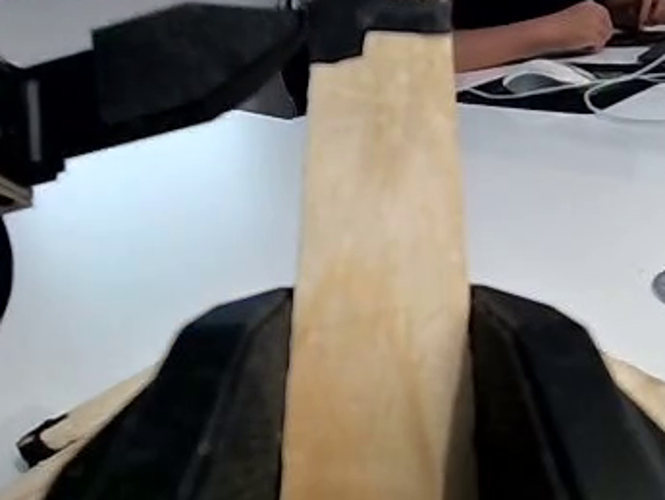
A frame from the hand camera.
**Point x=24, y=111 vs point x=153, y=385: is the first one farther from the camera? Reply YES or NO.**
YES

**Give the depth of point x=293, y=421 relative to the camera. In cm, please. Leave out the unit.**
8.2

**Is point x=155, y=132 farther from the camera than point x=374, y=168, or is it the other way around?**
point x=155, y=132

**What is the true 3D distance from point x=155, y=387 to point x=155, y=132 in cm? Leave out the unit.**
7.4

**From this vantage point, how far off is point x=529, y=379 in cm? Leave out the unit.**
6.3

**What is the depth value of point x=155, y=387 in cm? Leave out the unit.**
6.6

